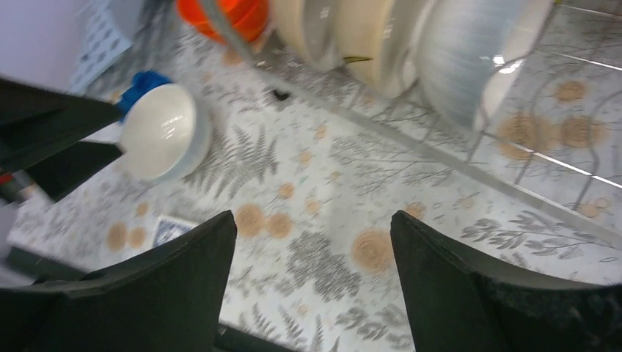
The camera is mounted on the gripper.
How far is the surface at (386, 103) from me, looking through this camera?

33.9 centimeters from the camera.

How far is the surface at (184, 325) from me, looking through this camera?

9.2 centimeters from the camera.

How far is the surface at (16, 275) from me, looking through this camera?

50.2 centimeters from the camera.

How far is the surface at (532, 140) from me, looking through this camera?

27.9 centimeters from the camera.

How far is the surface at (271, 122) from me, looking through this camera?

38.9 centimeters from the camera.

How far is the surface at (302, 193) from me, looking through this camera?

34.9 centimeters from the camera.

